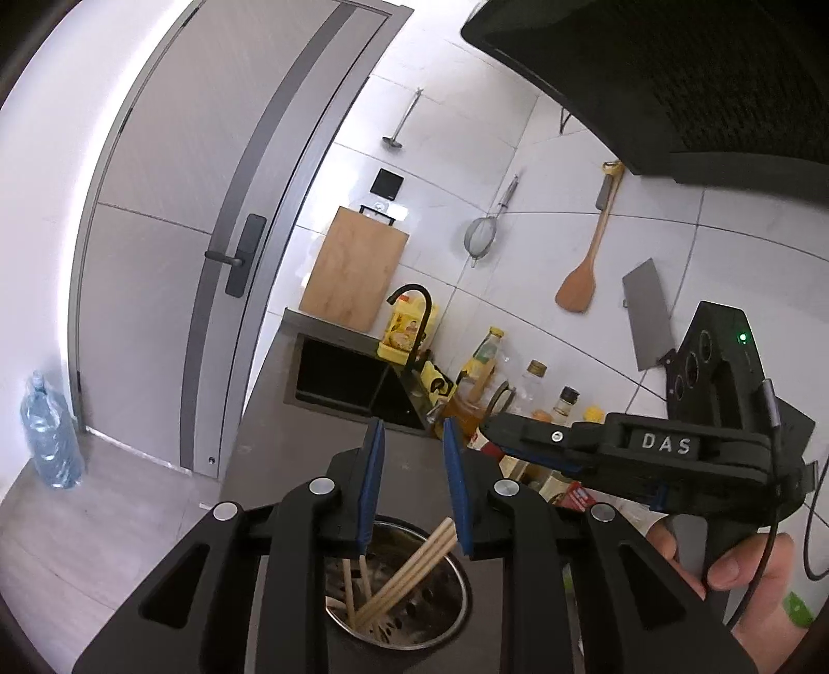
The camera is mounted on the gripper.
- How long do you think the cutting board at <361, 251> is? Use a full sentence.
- End to end, the cutting board at <361, 251> spans about 14.3in.
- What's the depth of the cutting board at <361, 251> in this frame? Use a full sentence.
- The depth at the cutting board at <361, 251> is 39.3in.
